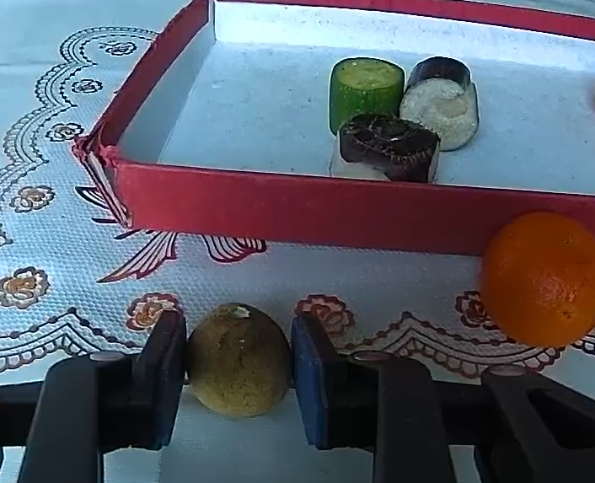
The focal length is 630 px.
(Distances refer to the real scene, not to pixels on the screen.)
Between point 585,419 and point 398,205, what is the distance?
0.13 m

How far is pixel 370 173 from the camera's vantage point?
22.9 centimetres

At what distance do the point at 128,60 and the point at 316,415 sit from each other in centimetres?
29.6

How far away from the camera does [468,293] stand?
208 millimetres

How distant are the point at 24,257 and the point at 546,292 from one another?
0.17 metres

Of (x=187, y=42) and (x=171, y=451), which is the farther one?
(x=187, y=42)

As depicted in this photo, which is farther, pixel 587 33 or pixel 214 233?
pixel 587 33

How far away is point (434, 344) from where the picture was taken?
7.47 inches

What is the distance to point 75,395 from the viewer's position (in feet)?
0.28

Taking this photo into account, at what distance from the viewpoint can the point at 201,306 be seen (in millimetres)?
198

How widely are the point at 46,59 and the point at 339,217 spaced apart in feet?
0.75

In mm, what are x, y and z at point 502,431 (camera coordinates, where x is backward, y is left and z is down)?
(-85, -30, 28)

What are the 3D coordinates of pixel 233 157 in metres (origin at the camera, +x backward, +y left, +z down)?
(-0.264, 0.027, -0.035)

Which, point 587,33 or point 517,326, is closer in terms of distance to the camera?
point 517,326

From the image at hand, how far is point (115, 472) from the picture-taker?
14.8 centimetres

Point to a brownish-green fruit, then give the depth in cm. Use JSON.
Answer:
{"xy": [238, 359], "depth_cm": 14.3}

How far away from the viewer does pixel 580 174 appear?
10.45 inches

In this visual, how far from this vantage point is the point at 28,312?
0.19m
